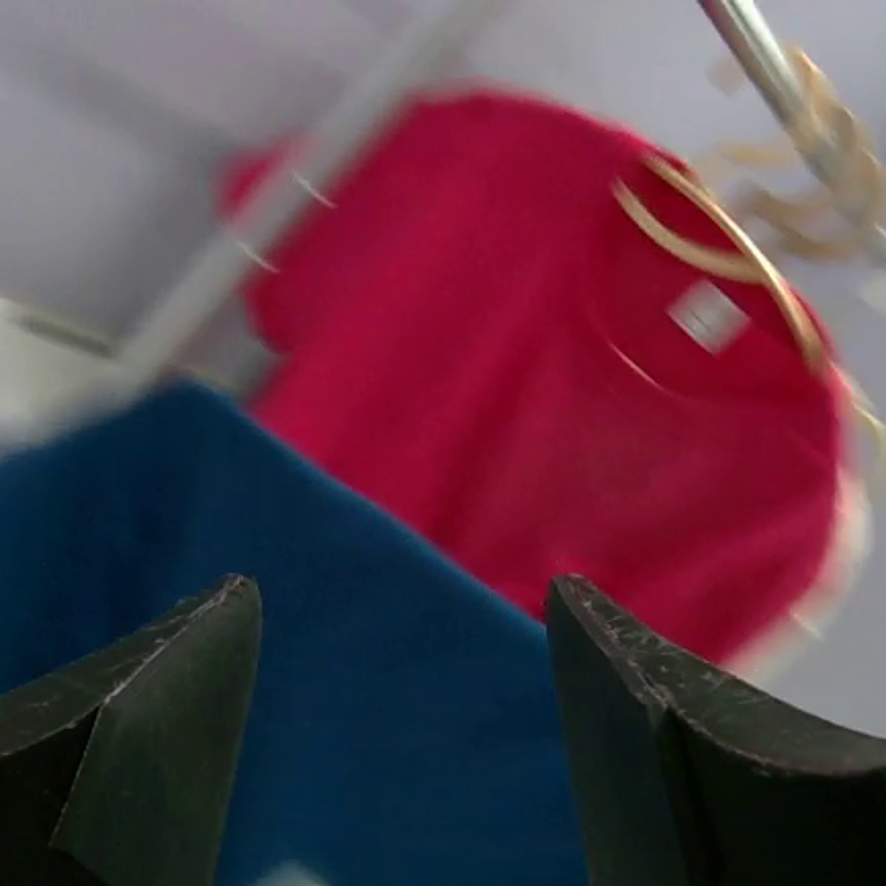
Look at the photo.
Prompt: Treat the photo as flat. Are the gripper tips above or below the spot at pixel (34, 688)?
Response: The gripper tips appear above the spot at pixel (34, 688) in the photo.

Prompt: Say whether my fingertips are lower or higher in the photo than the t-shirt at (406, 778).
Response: In the photo, the fingertips appear higher than the t-shirt at (406, 778).

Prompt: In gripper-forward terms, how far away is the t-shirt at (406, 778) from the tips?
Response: The axial distance from the jaws to the t-shirt at (406, 778) is 0.010 metres.

